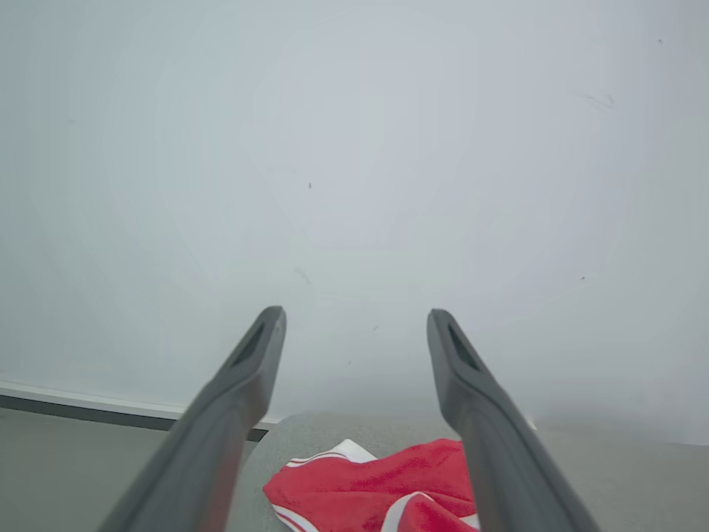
In three-dimensional space, how far apart are the seat near column 626, row 480 and the spot at pixel column 545, row 220? Answer: 40.4 cm
I want to know how far the spot at pixel column 515, row 270 is from the camera. Answer: 64.7 cm
Find out if the clothing near column 390, row 491 is farther than 20 cm from the camera
(Y/N) Answer: Y
